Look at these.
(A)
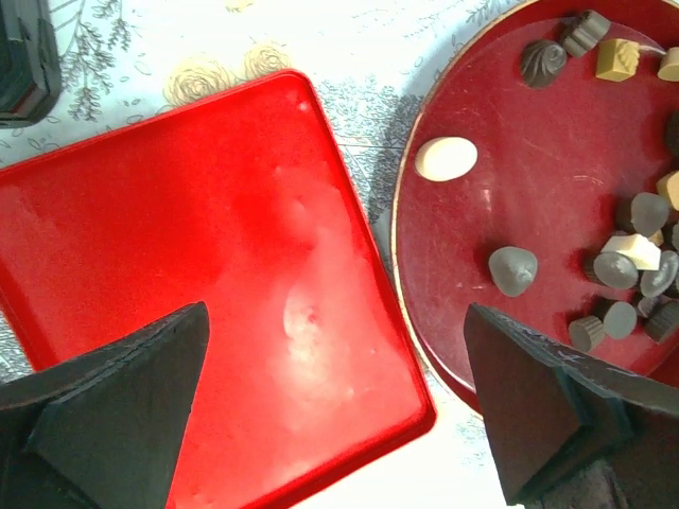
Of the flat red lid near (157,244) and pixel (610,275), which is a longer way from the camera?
My answer is pixel (610,275).

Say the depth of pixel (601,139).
It's 319 millimetres away.

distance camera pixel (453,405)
Roughly 320 millimetres from the viewpoint.

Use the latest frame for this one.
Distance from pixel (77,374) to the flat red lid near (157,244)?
Close to 184 millimetres.

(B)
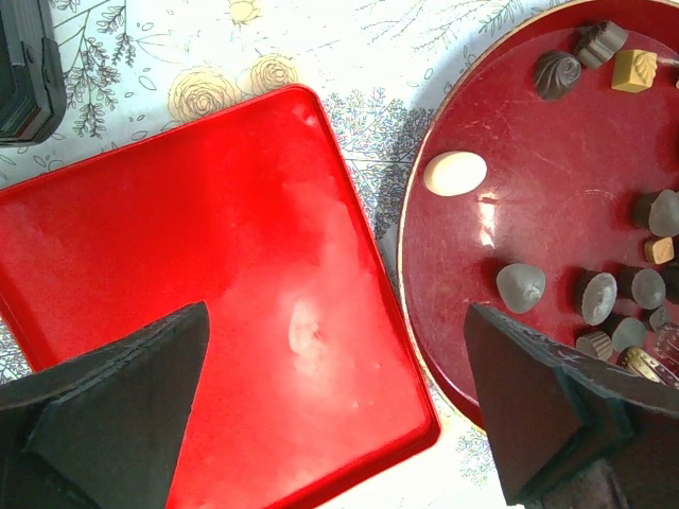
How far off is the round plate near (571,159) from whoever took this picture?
That's 304 millimetres.

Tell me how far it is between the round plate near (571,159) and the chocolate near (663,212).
I get 73 millimetres.

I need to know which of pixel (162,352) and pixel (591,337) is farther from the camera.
Pixel (591,337), I'd say.

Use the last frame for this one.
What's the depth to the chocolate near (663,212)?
Depth: 305 millimetres.

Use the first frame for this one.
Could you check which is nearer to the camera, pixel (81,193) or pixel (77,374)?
The nearer one is pixel (77,374).

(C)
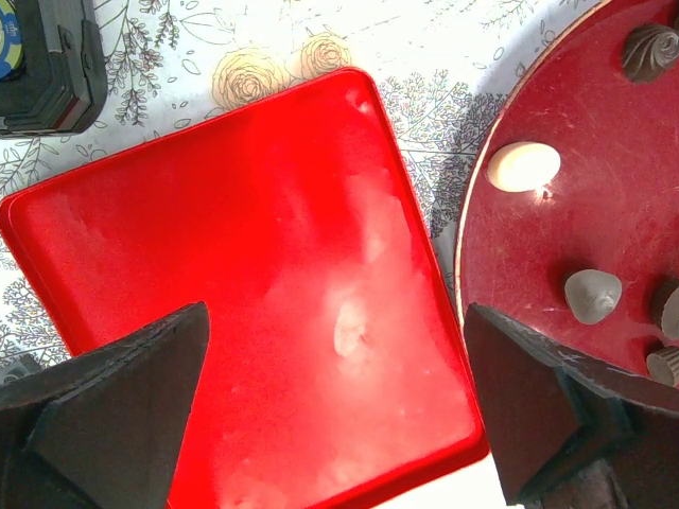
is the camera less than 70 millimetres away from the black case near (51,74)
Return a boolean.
False

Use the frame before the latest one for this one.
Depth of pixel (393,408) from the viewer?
Roughly 306 millimetres from the viewpoint.

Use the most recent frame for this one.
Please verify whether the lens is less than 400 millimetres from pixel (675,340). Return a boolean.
True

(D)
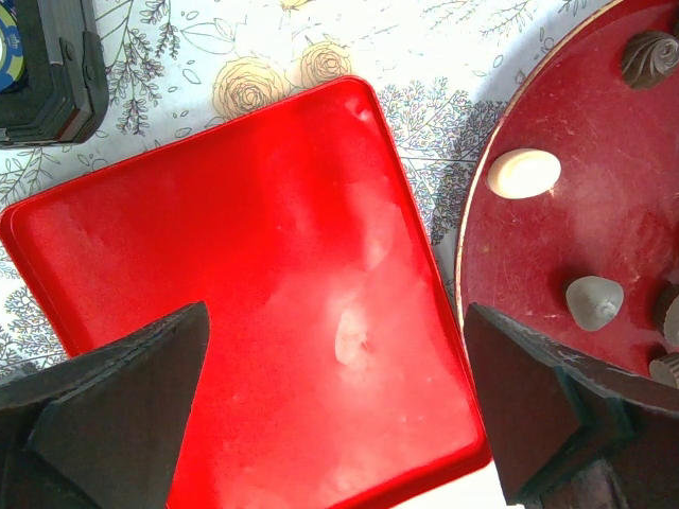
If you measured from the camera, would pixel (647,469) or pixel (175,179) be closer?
Should be pixel (647,469).

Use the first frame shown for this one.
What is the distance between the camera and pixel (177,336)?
About 122 millimetres from the camera.

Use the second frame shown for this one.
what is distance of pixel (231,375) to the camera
The depth is 278 millimetres.

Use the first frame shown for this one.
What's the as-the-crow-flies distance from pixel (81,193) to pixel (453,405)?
Just about 271 millimetres.

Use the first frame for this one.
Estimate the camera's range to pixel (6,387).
Pixel (6,387) sits about 81 millimetres away.

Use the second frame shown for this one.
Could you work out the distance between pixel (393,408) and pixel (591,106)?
Just about 242 millimetres.

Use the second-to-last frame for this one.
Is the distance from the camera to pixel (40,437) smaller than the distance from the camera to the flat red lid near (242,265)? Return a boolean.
True

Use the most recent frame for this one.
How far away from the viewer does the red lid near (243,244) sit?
I'd say 248 millimetres.

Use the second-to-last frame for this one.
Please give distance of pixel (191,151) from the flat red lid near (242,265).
Roughly 65 millimetres.

